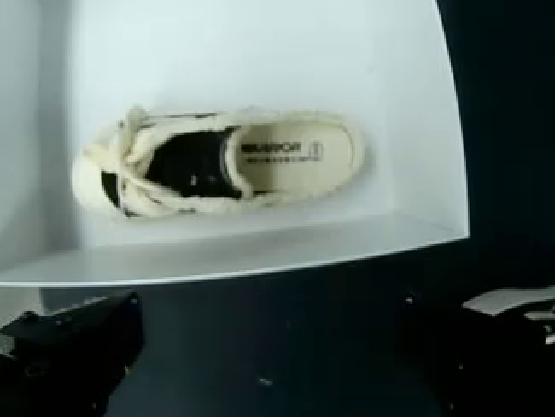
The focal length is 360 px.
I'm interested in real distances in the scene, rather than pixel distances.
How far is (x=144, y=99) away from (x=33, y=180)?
149 millimetres

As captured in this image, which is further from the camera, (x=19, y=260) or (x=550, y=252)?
(x=550, y=252)

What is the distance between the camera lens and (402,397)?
14.73 inches

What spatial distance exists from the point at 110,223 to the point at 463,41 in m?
0.431

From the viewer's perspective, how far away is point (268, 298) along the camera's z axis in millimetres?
355

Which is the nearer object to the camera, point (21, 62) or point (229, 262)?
point (229, 262)

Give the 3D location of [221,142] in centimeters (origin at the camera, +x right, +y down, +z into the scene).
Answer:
(-4.3, -4.9, 26.8)

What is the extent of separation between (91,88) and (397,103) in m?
0.304

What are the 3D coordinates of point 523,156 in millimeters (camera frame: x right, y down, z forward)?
(290, -54, 350)

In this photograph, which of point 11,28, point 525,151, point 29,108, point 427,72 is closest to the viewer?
point 427,72

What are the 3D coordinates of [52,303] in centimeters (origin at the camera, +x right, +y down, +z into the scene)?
(-25.8, 11.6, 35.0)

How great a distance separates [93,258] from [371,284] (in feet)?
0.881

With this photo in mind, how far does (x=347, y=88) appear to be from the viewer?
1.097 feet

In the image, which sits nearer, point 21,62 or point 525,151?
point 21,62

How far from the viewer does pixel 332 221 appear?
346mm

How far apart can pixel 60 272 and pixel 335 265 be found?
0.251m

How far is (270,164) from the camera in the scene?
0.317 meters

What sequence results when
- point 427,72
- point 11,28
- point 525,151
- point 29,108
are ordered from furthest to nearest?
point 525,151, point 29,108, point 11,28, point 427,72

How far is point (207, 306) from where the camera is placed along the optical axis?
354 mm

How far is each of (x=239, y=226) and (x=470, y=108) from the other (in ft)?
0.904

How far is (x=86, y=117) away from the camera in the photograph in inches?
12.98

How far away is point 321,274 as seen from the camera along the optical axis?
354 mm

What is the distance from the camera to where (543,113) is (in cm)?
34.6
